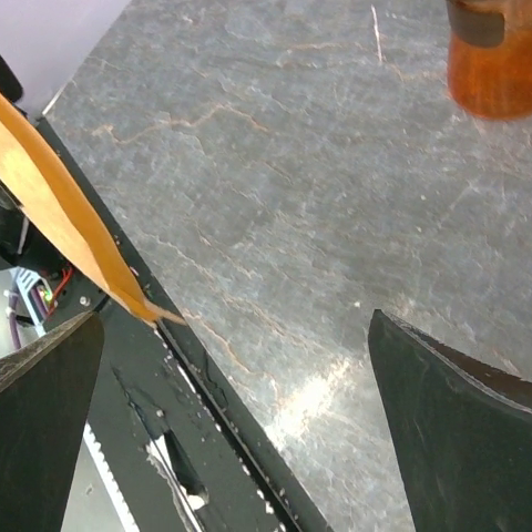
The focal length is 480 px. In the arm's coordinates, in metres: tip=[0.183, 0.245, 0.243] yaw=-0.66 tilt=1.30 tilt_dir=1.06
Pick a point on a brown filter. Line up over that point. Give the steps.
Brown filter: at (518, 38)
Going straight down, the gripper lands at: (398, 395)
Offset right in the picture ≈ 0.117 m
Offset up in the picture ≈ 0.196 m
Picture right, in the arm's axes = (cos(yaw), sin(yaw)) = (cos(-0.66), sin(-0.66)) = (0.790, -0.613)
Picture up, in the arm's axes = (-sin(yaw), cos(yaw)) = (0.613, 0.790)
Move = offset right · picture right + offset up · picture up = 0.117 · (0.790, -0.613) + 0.196 · (0.613, 0.790) = (0.213, 0.083) m
Target = tip + move = (0.183, 0.245) + (0.213, 0.083) = (0.396, 0.328) m
Distance to move = √(0.213² + 0.083²) = 0.229 m
Lined up already (within 0.02 m)? 0.229 ≥ 0.02, so no
